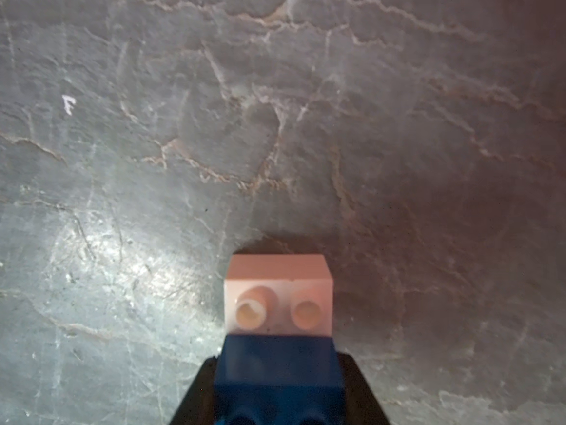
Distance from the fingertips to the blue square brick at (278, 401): 1.7cm.
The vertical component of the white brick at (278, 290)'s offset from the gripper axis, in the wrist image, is 2.2cm up.
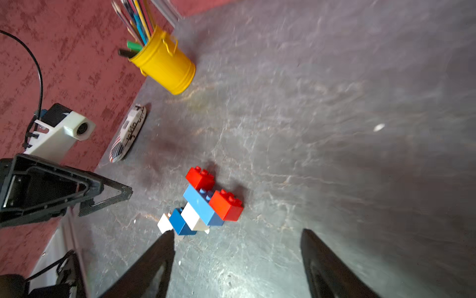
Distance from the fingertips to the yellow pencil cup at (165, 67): 37.8cm.
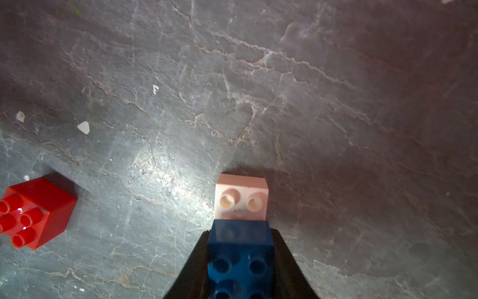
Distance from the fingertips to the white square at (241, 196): 2.4cm.
